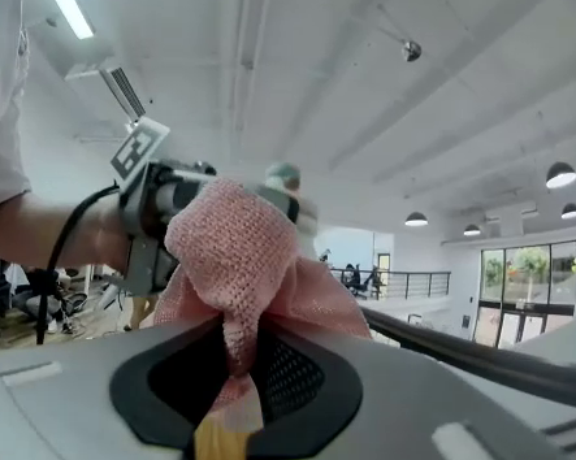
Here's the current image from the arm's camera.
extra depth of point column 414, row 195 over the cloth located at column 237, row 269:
529 centimeters
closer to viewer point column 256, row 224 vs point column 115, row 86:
Point column 256, row 224
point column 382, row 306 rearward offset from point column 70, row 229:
506 centimeters
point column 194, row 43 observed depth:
155 centimeters
